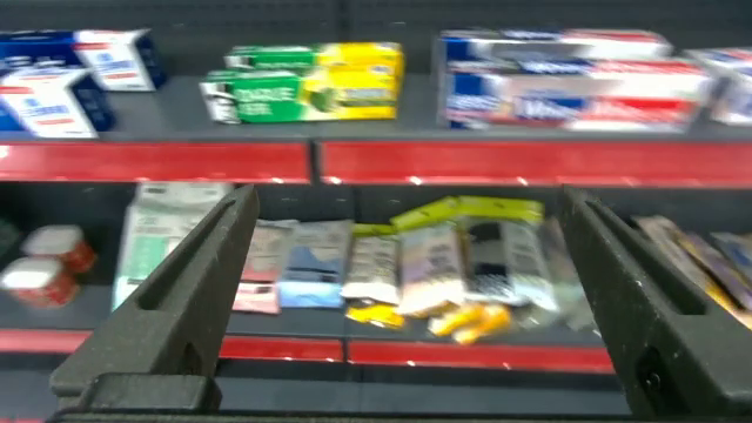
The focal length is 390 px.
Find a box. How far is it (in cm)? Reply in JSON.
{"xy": [53, 100], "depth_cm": 37.3}
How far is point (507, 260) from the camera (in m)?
0.655
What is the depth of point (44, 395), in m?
0.961
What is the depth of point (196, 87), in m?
0.475
